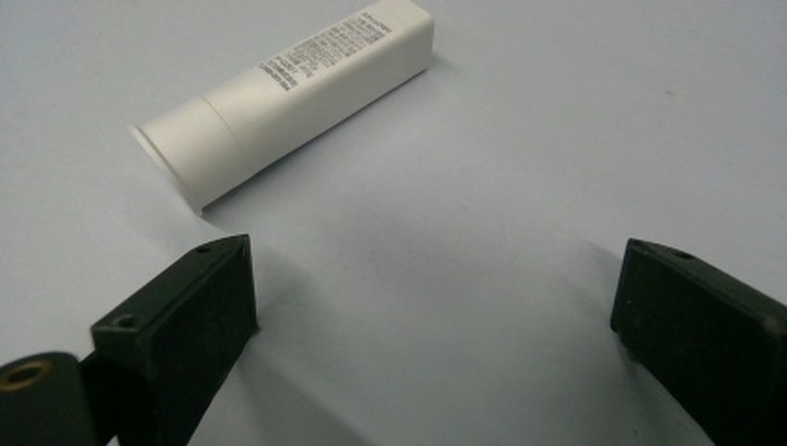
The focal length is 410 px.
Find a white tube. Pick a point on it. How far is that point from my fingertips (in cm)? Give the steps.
Where the fingertips would meet: pixel (424, 246), depth ~ 11.2 cm
White tube: pixel (218, 140), depth ~ 9.8 cm
Ahead = object depth - fingertip depth = 9.8 - 11.2 = -1.4 cm
Right of the fingertips ~ -5.1 cm
Down from the fingertips ~ -2.7 cm
Distance = sqrt(ahead**2 + right**2 + down**2) = sqrt((-1.4)**2 + (-5.1)**2 + (-2.7)**2) = 5.9 cm
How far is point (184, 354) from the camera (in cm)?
6.0
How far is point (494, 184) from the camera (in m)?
0.117
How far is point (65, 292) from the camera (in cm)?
10.1
